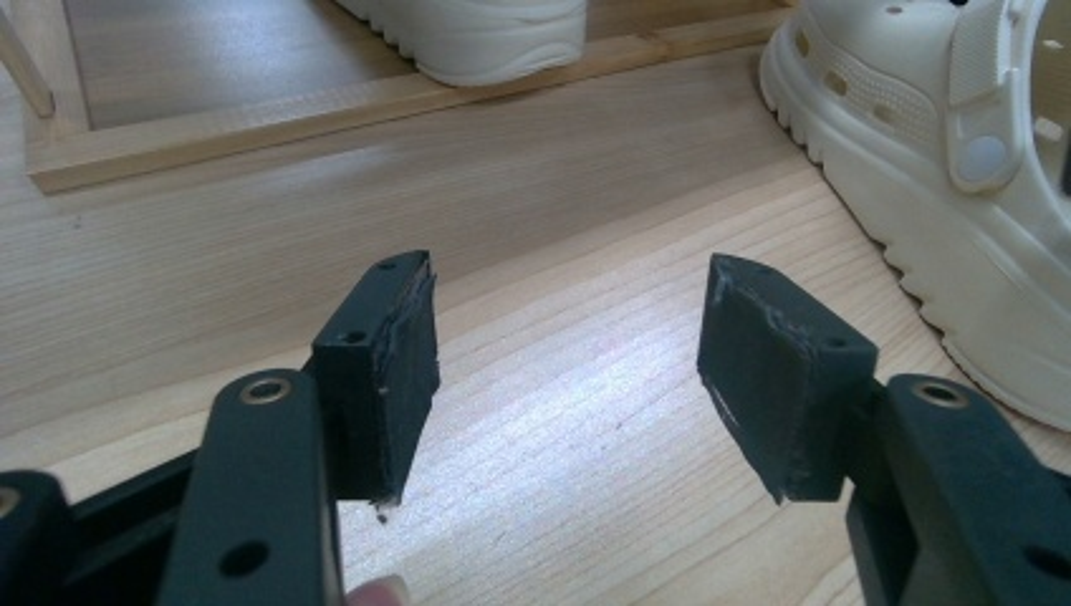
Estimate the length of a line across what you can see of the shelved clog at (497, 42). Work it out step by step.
True size ≈ 9.7 cm
Edges: (387, 42), (584, 42)
Apparent size = 584 − 387 = 197 px
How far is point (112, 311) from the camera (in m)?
0.172
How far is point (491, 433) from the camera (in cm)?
16.4
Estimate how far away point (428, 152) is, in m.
0.242
